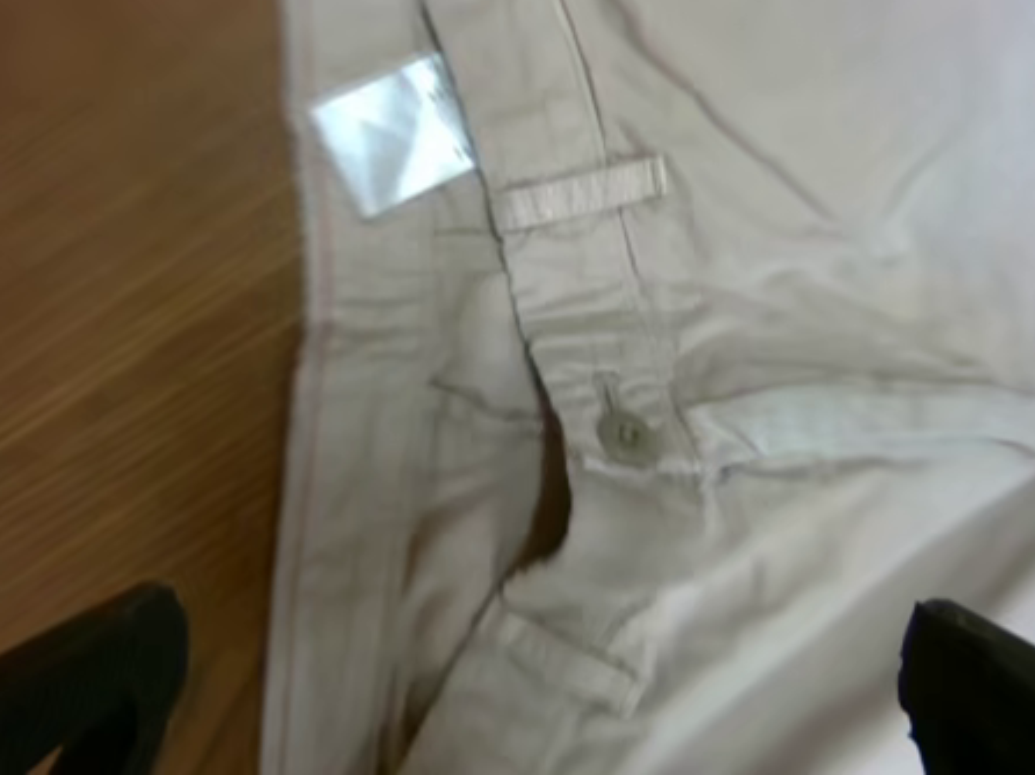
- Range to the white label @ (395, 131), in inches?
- About 9.5 in from the camera.
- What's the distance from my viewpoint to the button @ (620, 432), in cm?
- Depth: 25.2 cm.
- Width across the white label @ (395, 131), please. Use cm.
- I'd estimate 4.4 cm.
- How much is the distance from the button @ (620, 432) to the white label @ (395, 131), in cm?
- About 12.2 cm.
